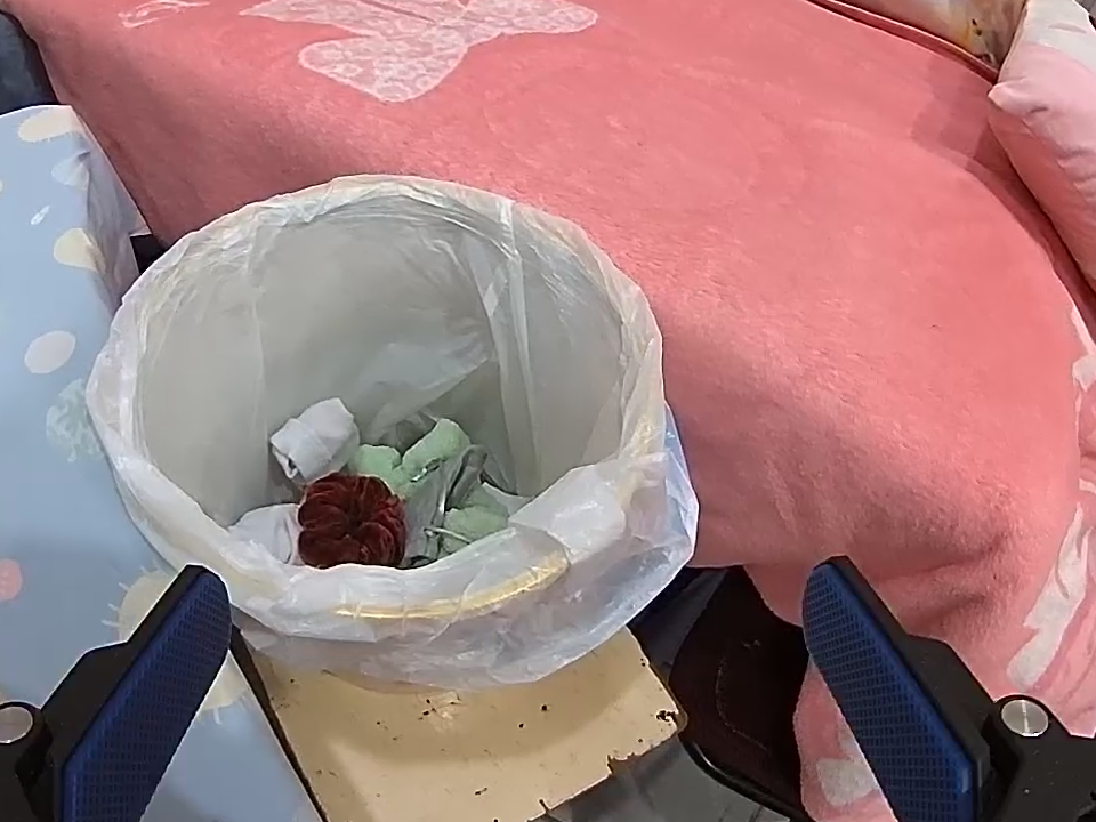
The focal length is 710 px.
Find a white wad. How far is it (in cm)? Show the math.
Pixel: (311, 437)
Edges: (279, 466), (354, 420)
Size in the image = sqrt((354 - 279)^2 + (466 - 420)^2) = 88 px
Actual size: about 5.8 cm
Distance = focal length * actual size / size in the image = 710 * 5.8 / 88 = 46.8 cm
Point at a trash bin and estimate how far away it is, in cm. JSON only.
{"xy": [387, 611], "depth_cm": 23.9}
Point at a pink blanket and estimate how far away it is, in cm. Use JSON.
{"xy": [627, 154], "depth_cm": 42.7}
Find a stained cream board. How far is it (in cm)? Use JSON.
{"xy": [468, 763], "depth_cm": 43.0}
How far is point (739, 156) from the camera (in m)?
0.45
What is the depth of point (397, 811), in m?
0.40
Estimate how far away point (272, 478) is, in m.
0.45
